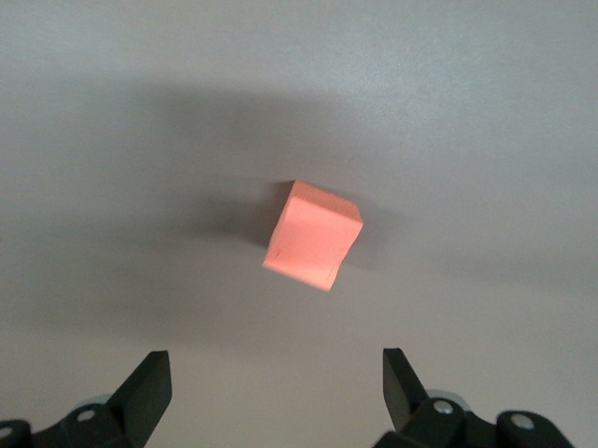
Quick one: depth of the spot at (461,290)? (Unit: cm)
It's 36.9 cm away.

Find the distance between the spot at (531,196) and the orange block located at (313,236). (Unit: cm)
~21.1 cm

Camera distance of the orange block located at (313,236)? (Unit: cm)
28.6 cm, roughly.

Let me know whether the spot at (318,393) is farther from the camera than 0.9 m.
No.

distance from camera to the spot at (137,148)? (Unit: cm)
Roughly 33.5 cm from the viewpoint.

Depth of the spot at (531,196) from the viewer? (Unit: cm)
33.2 cm or so.

